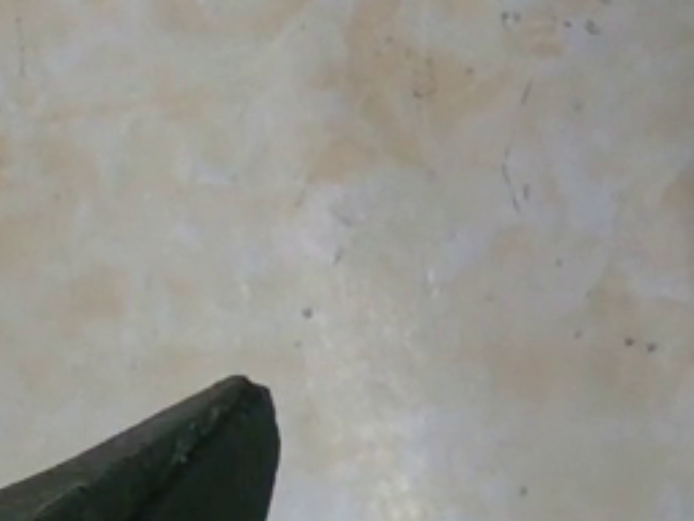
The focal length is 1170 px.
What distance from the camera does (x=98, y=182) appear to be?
340 millimetres

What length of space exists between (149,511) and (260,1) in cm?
20.8

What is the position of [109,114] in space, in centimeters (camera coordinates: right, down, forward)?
(-6.0, -3.9, 33.4)

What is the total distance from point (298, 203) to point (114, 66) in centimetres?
6.4

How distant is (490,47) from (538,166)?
30 millimetres

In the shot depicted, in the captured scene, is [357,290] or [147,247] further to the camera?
[147,247]

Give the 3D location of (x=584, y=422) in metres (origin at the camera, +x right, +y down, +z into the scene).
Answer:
(0.057, 0.039, 0.279)

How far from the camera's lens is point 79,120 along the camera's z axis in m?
0.339

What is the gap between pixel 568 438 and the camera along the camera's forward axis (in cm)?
28.2

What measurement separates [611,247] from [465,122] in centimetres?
4.7

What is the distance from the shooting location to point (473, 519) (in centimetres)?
29.8

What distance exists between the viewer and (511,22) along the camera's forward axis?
0.273 m

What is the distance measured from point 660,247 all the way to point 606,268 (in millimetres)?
14

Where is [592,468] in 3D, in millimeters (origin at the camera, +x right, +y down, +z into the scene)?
(59, 51, 280)

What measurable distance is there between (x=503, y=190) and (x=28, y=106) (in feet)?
0.459

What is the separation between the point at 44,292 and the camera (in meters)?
0.354

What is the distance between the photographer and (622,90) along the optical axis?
262 mm

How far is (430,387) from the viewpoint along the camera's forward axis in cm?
29.8

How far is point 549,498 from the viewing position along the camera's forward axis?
28.6 centimetres
